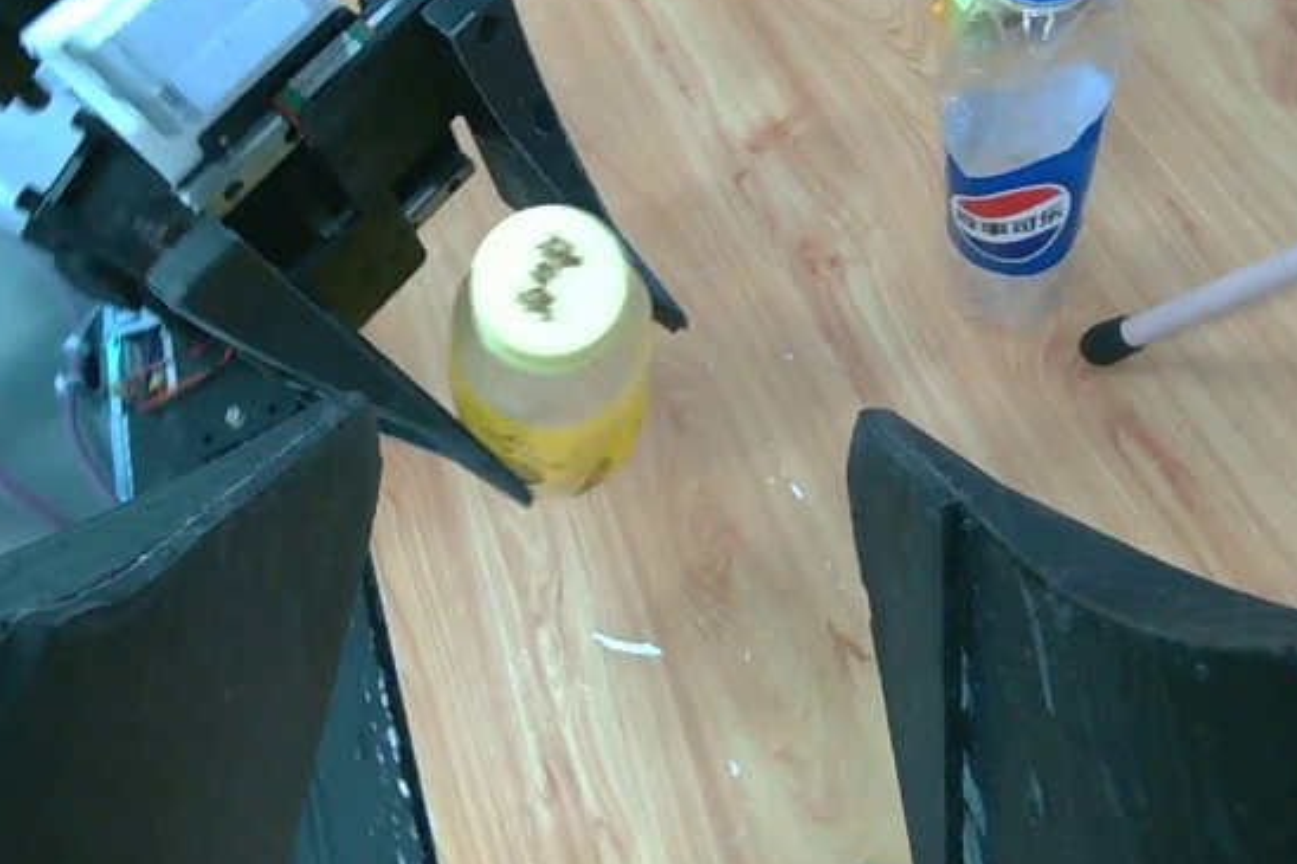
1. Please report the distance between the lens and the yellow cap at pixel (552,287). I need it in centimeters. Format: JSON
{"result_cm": 18.7}
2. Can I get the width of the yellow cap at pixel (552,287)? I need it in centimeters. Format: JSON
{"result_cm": 2.9}
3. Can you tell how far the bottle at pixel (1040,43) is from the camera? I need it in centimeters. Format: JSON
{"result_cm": 33.5}
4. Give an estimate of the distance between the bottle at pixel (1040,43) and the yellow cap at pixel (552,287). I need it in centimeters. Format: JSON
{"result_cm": 22.4}
